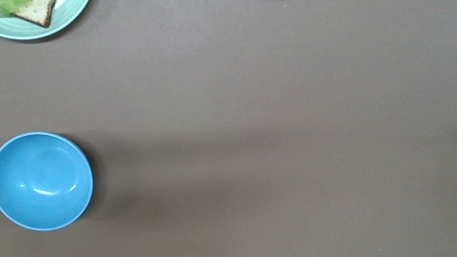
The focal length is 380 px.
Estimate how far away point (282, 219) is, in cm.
57.2
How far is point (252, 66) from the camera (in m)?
0.529
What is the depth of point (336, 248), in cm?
58.3
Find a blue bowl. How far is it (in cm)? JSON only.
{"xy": [41, 180], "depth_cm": 54.0}
